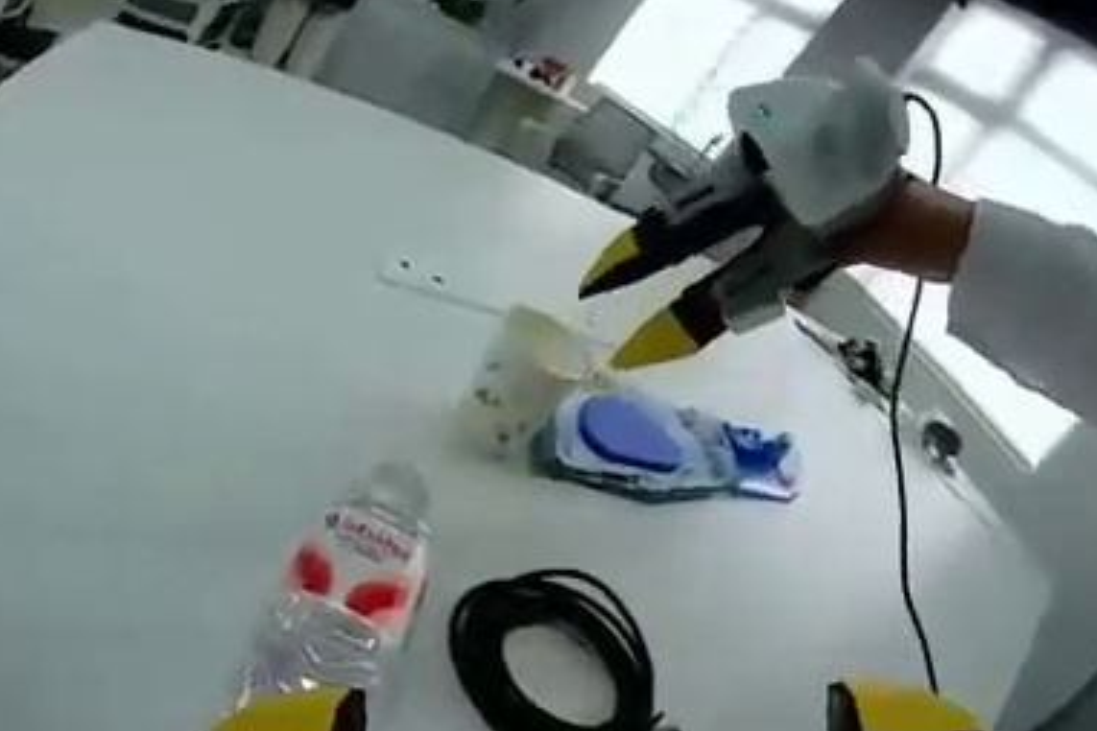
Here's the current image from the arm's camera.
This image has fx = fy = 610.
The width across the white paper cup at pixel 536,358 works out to 55 mm.
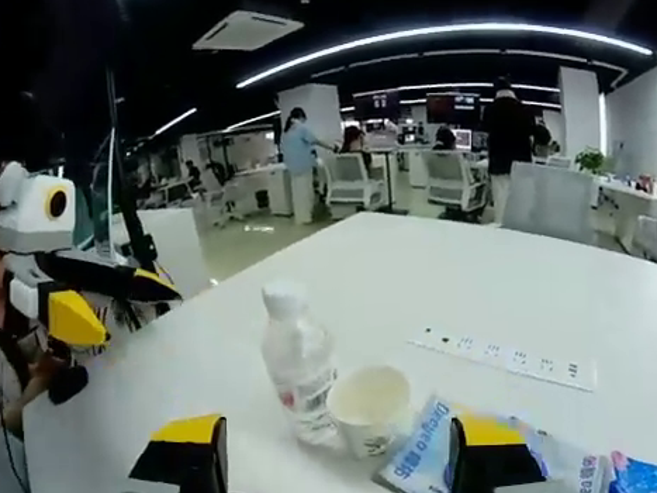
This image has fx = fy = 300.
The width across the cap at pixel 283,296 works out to 31 mm.
